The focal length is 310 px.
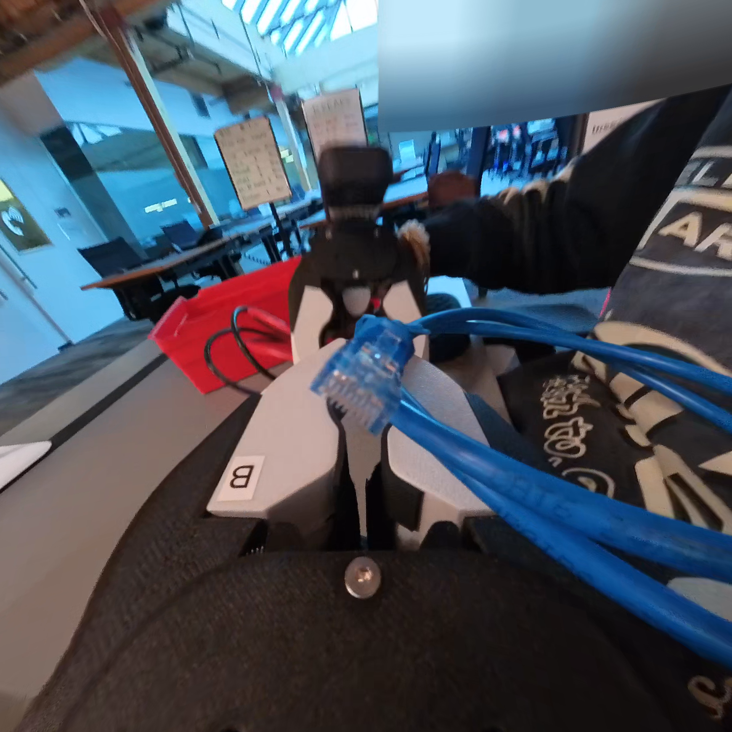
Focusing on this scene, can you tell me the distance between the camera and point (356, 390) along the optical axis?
8.1cm

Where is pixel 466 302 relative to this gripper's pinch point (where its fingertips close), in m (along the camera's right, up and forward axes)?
(0.148, 0.083, 0.309)

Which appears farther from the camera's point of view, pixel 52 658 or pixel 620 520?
pixel 52 658

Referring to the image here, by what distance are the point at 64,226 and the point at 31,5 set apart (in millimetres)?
2249

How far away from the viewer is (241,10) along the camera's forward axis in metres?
4.937

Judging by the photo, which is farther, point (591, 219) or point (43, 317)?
point (43, 317)

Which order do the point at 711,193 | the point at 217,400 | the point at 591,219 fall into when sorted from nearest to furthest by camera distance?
the point at 711,193 < the point at 591,219 < the point at 217,400

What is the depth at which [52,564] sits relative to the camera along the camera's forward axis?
0.826 feet

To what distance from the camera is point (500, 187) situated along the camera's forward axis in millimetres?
4908

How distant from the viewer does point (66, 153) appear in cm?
418.0

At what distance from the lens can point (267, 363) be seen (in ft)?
1.453

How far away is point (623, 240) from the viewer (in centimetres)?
27.8

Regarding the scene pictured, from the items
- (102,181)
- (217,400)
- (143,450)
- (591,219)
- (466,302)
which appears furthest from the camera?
(102,181)

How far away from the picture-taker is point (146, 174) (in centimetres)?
495.2

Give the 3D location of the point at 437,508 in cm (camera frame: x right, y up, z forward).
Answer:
(1.5, -3.0, 6.5)

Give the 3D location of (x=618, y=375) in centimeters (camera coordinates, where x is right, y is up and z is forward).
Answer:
(15.3, -0.6, 18.5)

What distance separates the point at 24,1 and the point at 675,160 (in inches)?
243.60

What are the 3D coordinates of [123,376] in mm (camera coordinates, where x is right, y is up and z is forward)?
(-458, -21, 581)

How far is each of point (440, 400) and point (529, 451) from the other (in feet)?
0.087

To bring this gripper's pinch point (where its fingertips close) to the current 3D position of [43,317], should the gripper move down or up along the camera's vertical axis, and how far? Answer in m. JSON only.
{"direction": "up", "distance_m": 0.606}

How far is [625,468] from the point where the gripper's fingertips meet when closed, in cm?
17.1

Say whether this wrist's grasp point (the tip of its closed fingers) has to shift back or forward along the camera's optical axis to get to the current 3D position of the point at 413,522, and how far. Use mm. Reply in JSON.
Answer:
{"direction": "back", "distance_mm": 72}

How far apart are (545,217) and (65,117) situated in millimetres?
6202

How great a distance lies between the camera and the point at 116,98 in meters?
4.571

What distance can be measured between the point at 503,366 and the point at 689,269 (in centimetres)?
28.4

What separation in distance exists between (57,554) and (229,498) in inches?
12.92

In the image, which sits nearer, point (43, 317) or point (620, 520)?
point (620, 520)
